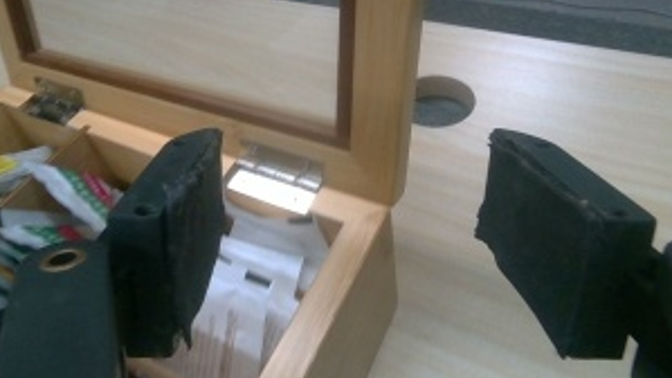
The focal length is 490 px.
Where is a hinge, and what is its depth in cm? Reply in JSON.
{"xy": [52, 104], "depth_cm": 25.2}
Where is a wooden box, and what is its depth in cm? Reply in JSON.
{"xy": [248, 88], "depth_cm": 19.8}
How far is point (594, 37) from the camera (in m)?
1.32
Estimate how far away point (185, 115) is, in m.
0.21
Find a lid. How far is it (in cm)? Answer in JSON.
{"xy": [183, 57], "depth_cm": 21.2}
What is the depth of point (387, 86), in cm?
15.7
